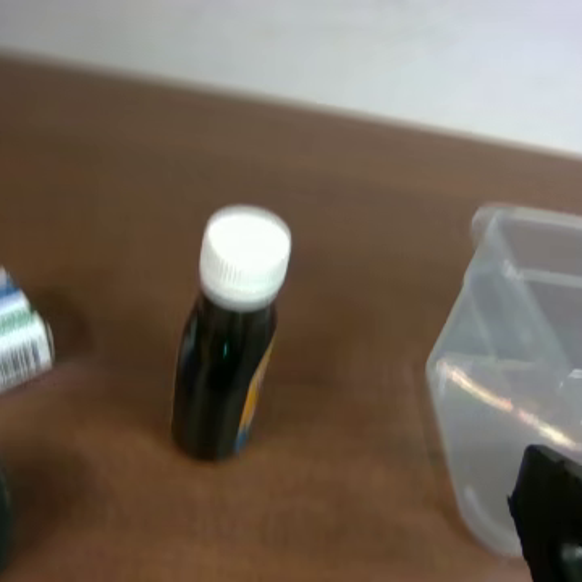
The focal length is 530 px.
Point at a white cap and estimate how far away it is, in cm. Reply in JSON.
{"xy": [244, 249], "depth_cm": 17.5}
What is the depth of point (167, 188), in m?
0.397
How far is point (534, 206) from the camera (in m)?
0.484
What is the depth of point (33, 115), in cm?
44.7
